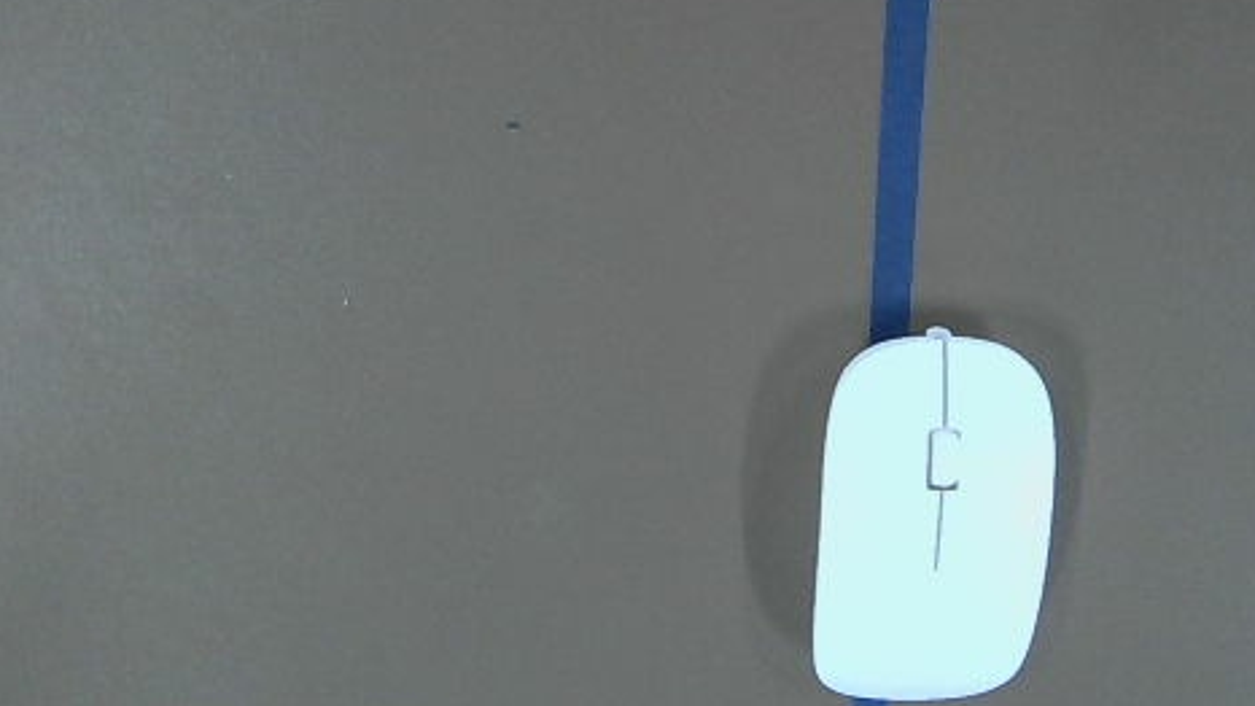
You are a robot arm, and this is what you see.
What's the actual width across the mouse at pixel (941,437)?
6 cm
distance from camera to the mouse at pixel (941,437)?
30 cm
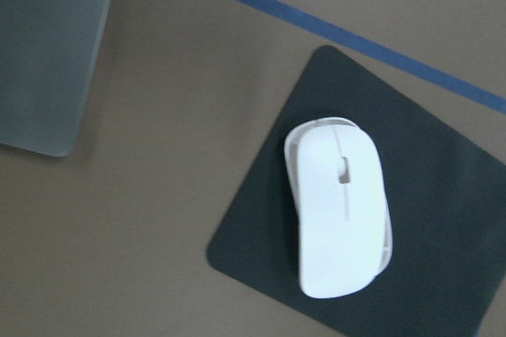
distance from camera to the mouse at pixel (334,168)?
26 cm
